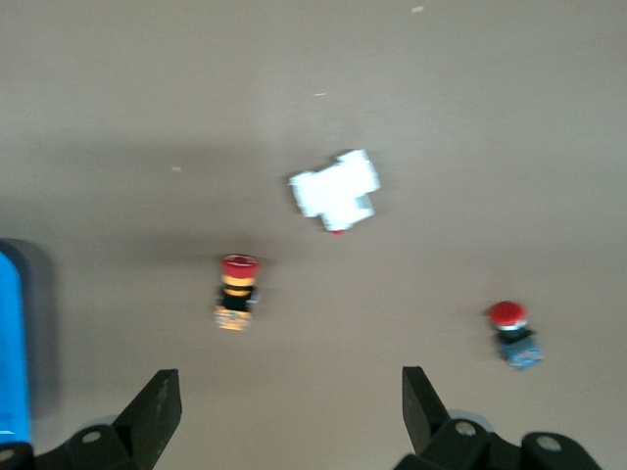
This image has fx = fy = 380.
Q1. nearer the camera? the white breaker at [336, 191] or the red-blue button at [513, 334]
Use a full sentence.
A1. Comparing how far the white breaker at [336, 191] and the red-blue button at [513, 334] are from the camera, the nearer is the white breaker.

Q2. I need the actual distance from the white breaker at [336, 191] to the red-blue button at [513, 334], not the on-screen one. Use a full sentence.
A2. The distance of the white breaker at [336, 191] from the red-blue button at [513, 334] is about 27.4 cm.

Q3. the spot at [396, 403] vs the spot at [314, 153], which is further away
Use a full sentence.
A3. Of the spot at [396, 403] and the spot at [314, 153], the more remote from the camera is the spot at [396, 403].

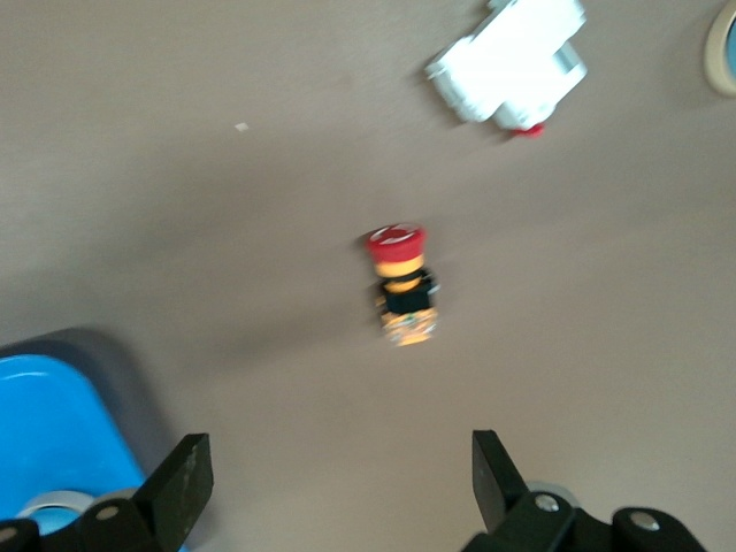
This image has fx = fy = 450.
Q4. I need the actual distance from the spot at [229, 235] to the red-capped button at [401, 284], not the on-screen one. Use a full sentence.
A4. The distance of the spot at [229, 235] from the red-capped button at [401, 284] is about 11.9 cm.

